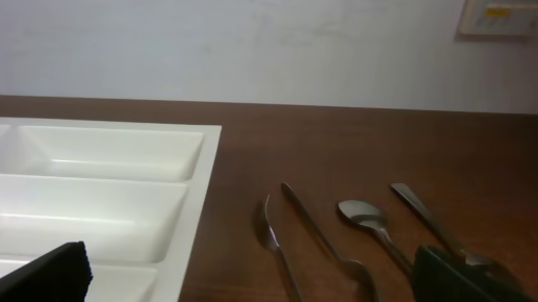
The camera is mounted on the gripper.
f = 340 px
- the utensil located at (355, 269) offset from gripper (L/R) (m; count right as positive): +0.097
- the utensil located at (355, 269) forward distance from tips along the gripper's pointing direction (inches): 6.1
